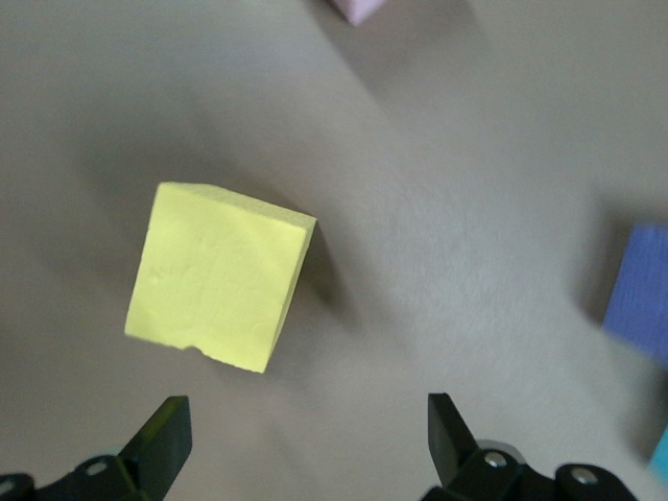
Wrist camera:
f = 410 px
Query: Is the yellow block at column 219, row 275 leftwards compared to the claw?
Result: Yep
